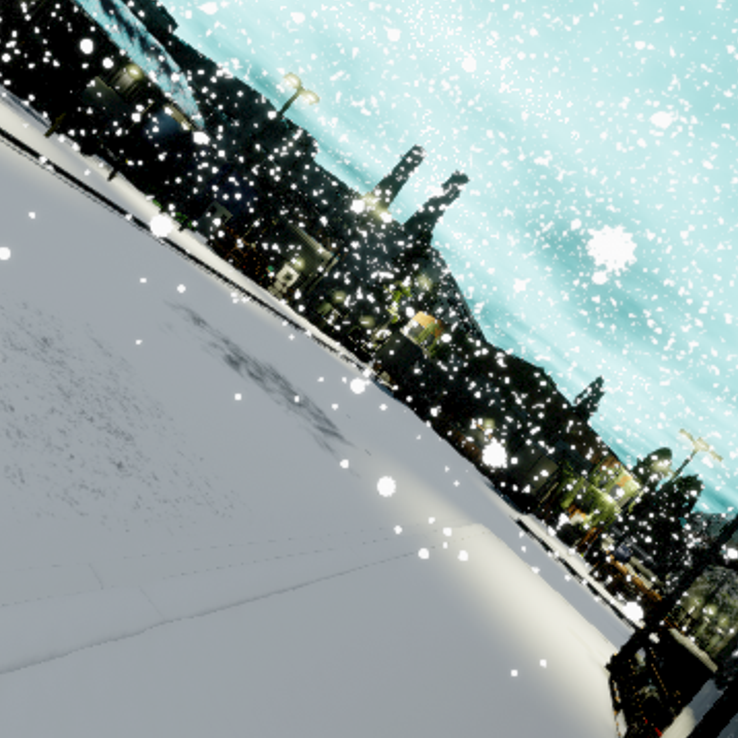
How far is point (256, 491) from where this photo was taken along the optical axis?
940cm

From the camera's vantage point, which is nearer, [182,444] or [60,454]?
[60,454]

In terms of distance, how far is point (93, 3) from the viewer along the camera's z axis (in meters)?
31.7

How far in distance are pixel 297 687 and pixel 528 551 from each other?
2678 cm

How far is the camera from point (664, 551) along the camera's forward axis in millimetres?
82615

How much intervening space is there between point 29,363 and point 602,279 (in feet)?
23.1

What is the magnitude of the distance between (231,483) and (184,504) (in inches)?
66.0

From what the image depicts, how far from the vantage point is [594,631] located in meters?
22.2

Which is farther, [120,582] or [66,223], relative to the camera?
[66,223]

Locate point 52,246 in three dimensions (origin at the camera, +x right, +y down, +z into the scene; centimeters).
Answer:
(-606, -233, 1181)

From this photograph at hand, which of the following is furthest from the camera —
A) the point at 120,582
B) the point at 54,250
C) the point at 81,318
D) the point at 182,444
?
the point at 54,250

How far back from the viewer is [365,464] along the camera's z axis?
18.0m

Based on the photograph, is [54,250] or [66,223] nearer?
[54,250]

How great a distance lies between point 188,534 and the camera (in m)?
6.73

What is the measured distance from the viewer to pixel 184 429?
916cm

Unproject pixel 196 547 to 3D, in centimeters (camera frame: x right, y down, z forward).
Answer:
(-171, 168, 666)

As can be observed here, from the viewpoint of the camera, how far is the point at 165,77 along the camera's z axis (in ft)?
127

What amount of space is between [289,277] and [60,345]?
134ft

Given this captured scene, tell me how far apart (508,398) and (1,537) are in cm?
6072

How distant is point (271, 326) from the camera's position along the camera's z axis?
2952 cm

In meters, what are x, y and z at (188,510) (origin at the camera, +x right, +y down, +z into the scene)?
(-1.95, 1.45, 7.19)

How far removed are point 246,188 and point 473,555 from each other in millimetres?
36724

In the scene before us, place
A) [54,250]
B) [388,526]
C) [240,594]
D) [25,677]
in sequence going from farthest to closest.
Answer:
[388,526] → [54,250] → [240,594] → [25,677]
